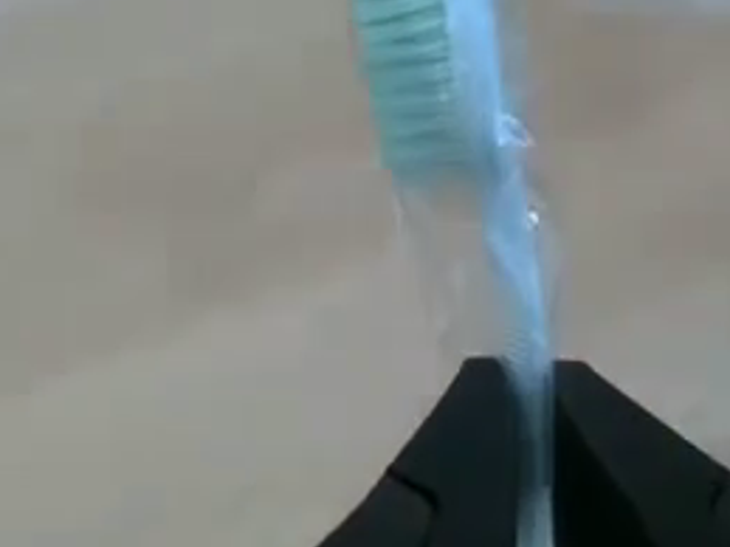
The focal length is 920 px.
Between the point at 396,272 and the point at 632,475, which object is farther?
the point at 396,272

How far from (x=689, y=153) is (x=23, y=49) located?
230 millimetres

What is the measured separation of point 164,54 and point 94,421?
0.424ft

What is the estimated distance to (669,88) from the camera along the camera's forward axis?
30.6 centimetres

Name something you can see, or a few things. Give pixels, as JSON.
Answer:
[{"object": "green-bristled toothbrush", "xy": [443, 57]}]

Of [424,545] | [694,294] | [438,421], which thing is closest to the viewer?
[424,545]

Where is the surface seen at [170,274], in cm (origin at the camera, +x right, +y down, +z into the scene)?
(-5.8, 0.0, 28.2)

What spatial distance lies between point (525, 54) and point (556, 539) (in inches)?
9.78

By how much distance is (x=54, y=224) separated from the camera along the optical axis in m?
0.29

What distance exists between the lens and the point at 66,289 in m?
0.28

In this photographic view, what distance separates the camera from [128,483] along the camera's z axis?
255 mm

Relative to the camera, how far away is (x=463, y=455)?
7.9 cm

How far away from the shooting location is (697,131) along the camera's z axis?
0.30 meters

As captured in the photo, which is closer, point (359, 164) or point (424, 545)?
point (424, 545)

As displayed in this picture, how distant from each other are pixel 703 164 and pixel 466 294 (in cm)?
9.3

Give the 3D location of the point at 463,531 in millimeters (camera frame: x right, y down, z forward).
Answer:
(7, 18, 66)

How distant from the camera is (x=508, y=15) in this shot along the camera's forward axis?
32.3 centimetres

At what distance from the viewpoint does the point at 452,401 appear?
9.4 centimetres
